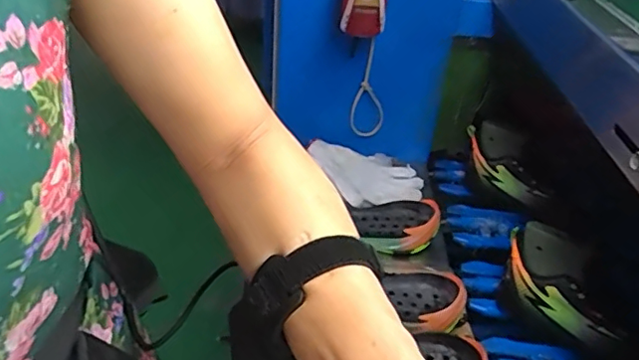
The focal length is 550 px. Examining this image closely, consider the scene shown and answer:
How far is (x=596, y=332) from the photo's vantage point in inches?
26.66

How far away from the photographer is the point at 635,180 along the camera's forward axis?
43.7 cm

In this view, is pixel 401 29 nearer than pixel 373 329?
No

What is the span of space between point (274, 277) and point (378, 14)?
589mm

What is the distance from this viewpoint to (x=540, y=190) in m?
0.90

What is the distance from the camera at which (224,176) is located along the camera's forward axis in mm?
343

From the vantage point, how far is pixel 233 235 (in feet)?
1.10

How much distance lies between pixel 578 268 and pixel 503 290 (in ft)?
0.40

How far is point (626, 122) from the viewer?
0.47 metres

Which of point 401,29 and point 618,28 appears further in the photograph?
point 401,29

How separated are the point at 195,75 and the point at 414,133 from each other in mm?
734

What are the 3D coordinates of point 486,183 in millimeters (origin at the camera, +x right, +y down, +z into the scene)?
(288, 5, 963)

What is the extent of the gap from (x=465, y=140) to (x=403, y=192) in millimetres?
182

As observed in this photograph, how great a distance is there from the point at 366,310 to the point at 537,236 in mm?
517

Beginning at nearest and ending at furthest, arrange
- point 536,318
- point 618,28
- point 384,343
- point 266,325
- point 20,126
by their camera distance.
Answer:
point 20,126 < point 384,343 < point 266,325 < point 618,28 < point 536,318

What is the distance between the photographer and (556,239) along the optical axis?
708mm

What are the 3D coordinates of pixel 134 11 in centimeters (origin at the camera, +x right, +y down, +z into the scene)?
(-9.1, -8.3, 26.6)

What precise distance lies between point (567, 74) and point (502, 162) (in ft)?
1.24

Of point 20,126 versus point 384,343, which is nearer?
point 20,126

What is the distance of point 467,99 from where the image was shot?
3.204 ft

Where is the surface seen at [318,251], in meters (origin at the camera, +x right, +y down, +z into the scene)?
(-0.001, 0.038, 0.300)

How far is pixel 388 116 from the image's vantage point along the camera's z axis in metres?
0.96

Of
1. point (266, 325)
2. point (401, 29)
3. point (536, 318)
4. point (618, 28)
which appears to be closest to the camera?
point (266, 325)
